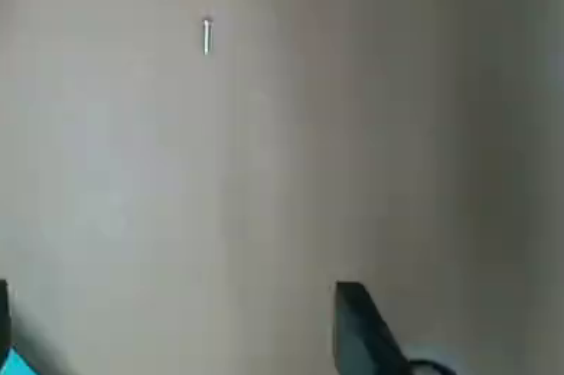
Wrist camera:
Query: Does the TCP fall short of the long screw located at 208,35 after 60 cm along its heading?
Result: nope
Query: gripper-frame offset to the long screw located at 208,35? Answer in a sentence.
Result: The fingertips will meet the long screw located at 208,35 after a gripper-frame move of 0.5 cm to the right, 7.2 cm up and 42.9 cm forward.
